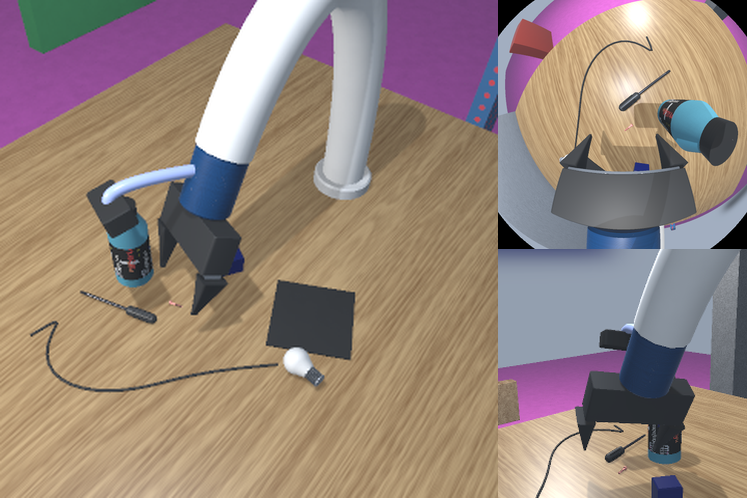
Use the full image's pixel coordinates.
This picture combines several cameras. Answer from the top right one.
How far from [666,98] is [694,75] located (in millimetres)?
78

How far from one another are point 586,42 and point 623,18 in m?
0.10

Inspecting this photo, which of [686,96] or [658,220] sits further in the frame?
[686,96]

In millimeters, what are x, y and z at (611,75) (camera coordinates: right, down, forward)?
(-20, -87, 153)

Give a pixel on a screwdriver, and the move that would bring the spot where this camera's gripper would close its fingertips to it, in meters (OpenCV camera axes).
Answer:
(637,95), offset (0.021, -0.061, 0.004)

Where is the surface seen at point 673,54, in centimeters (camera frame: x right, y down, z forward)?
(9.2, -12.6, 12.2)

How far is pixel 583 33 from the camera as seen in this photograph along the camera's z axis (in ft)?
0.44

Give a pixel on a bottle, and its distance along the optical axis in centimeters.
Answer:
(699,129), 5.0 centimeters

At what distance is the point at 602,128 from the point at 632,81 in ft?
0.34

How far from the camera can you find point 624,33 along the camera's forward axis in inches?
4.91

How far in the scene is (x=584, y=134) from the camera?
194 millimetres

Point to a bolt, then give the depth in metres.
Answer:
(628, 127), 0.167 metres

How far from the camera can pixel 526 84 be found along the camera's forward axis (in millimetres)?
1166

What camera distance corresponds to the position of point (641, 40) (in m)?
0.12

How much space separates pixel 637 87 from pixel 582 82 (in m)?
0.10

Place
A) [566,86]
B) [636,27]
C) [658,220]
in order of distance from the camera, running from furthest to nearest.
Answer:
[566,86] → [636,27] → [658,220]

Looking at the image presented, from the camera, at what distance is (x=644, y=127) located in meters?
0.17

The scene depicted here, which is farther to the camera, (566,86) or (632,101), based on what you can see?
(566,86)

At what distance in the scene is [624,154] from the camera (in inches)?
7.41

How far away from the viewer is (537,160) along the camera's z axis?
11.51 inches
